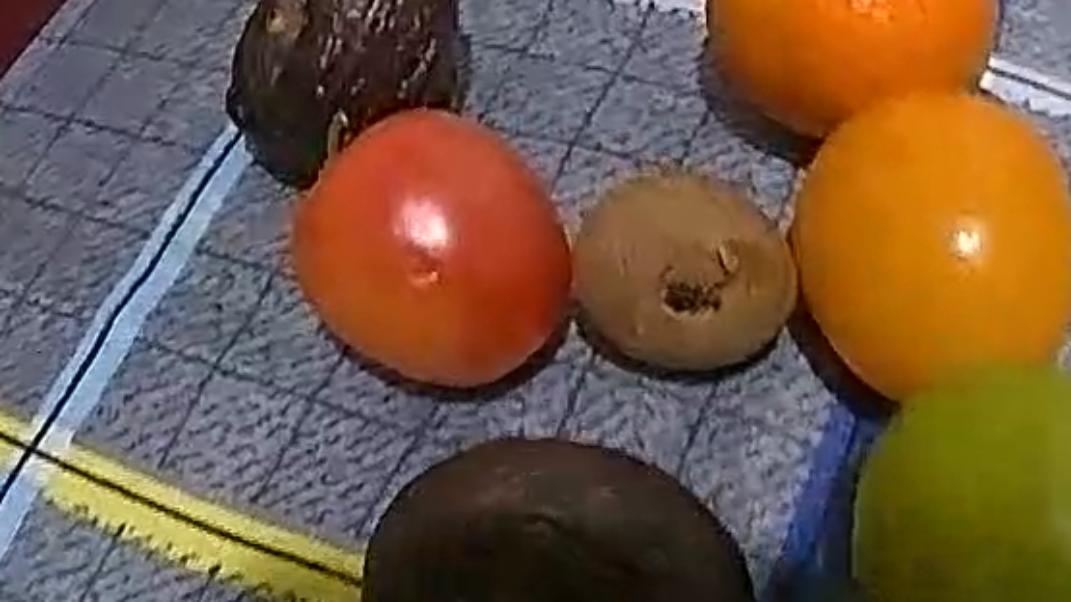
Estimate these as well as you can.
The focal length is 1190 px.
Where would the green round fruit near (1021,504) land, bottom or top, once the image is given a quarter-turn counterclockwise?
Top

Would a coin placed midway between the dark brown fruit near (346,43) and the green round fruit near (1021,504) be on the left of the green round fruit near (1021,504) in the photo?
Yes

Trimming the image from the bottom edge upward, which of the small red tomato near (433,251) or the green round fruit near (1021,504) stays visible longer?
The small red tomato

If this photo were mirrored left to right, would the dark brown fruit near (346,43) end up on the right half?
Yes

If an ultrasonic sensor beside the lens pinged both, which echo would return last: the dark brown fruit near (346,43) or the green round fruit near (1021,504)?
The dark brown fruit

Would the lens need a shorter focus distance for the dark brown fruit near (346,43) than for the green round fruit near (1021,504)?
No

